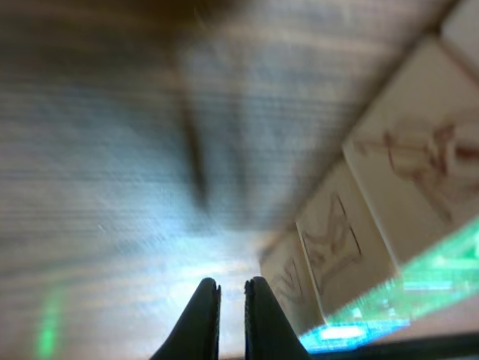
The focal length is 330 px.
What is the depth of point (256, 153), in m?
0.07
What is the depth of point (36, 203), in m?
0.08
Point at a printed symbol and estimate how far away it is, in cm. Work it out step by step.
Location: (445, 156)
Endpoints: (408, 180), (463, 110)
Span in pixels = √((463 - 408)² + (180 - 110)²) = 89 px
Real span ≈ 1.4 cm
Distance = focal length · real span / span in pixels = 330 · 1.4 / 89 = 5.2 cm
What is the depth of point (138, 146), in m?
0.07
